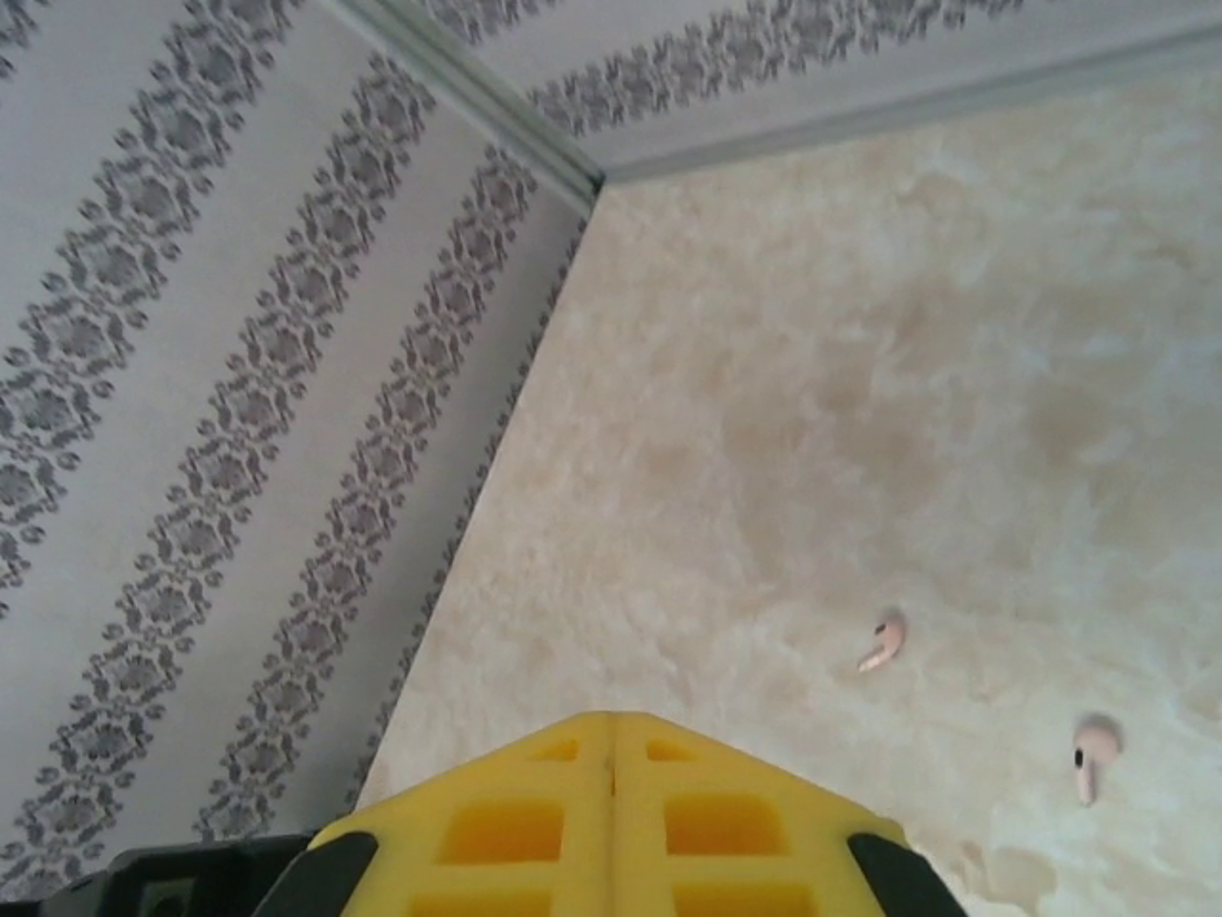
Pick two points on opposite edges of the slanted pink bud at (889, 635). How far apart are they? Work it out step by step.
Physical size ~ 3.3 cm
Edge pixels: (875, 667), (901, 611)
Apparent size = sqrt((901 - 875)**2 + (667 - 611)**2) = 62 px
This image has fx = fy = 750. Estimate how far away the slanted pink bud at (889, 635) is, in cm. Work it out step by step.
Distance from the camera = focal length * physical size / apparent size = 750 * 3.3 / 62 = 39.9 cm
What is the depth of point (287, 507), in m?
0.680
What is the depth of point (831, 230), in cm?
53.6
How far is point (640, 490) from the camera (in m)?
0.577
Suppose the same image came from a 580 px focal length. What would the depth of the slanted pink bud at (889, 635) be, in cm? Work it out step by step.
Distance from the camera = focal length * physical size / apparent size = 580 * 3.3 / 62 = 30.9 cm
